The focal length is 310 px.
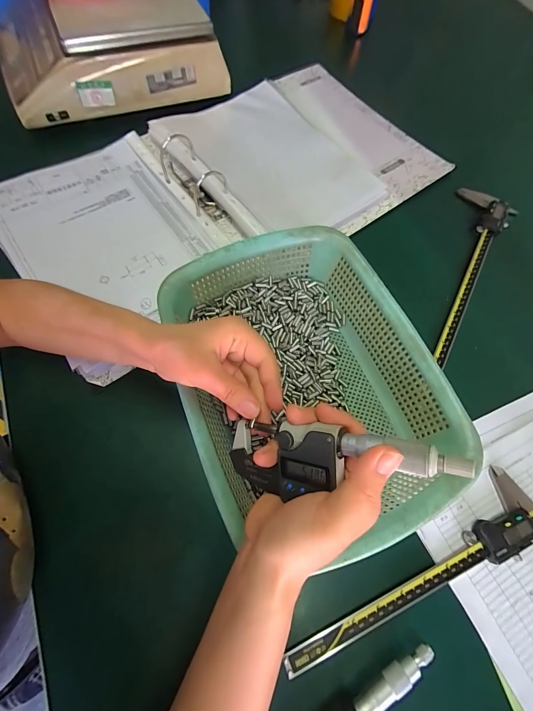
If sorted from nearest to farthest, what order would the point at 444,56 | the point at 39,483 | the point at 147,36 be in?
the point at 39,483 → the point at 147,36 → the point at 444,56

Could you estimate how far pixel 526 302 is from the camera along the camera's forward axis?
0.56 meters

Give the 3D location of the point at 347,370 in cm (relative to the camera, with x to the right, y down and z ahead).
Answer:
(9.5, 1.7, 36.1)

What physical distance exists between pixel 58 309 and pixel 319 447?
24.6 cm

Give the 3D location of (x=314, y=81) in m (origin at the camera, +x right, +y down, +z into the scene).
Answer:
(0.086, -0.493, 0.554)

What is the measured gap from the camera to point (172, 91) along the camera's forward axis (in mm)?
462

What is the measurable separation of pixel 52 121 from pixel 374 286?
49.9 cm

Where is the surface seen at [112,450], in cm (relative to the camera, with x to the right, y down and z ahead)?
(-17.8, 11.0, 35.5)

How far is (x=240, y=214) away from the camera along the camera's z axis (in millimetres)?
400

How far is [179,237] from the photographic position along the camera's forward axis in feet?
1.29

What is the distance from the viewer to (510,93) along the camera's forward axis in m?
0.91

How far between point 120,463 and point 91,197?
34.3 cm

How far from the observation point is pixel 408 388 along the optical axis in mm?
314

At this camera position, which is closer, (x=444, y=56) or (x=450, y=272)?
(x=450, y=272)

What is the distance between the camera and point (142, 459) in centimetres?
36.2

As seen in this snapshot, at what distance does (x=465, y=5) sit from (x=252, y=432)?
123.1 centimetres

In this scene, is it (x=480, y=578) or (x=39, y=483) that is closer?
(x=480, y=578)

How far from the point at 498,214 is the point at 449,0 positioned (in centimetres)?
80.8

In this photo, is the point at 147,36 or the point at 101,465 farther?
the point at 147,36

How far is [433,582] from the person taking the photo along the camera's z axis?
284mm

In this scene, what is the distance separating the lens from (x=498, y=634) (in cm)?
27.1

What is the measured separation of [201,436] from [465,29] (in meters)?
1.28

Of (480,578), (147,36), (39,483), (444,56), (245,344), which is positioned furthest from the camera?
(444,56)
